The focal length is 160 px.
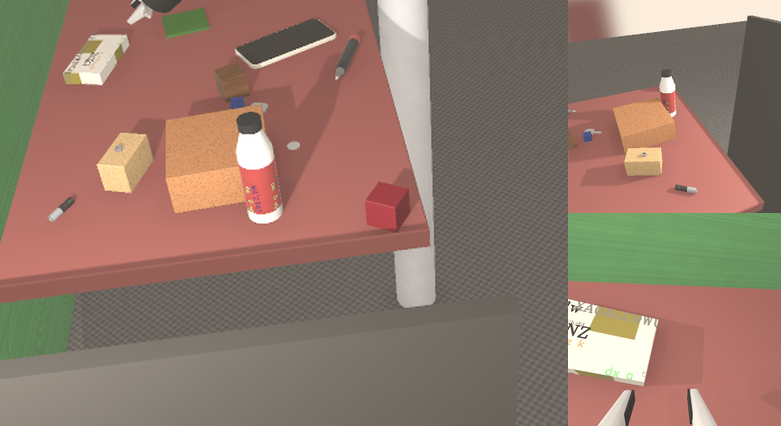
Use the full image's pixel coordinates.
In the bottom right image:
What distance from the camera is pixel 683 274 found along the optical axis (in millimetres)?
516

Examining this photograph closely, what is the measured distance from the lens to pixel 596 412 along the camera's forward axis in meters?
0.142

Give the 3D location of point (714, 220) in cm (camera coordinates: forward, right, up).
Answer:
(38.0, 9.6, 23.1)

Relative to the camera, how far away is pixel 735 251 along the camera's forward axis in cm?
46.5

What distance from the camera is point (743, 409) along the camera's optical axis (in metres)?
0.168

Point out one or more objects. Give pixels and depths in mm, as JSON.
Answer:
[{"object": "box", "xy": [587, 339], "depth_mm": 151}]

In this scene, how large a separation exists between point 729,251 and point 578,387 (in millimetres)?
472

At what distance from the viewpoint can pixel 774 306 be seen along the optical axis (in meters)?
0.260

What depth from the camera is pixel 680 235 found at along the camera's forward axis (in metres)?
0.401

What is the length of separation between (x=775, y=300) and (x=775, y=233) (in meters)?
0.274

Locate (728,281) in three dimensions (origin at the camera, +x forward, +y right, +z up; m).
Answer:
(0.575, 0.192, 0.134)

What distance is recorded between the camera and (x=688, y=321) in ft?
0.692

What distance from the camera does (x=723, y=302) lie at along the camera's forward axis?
0.242 metres
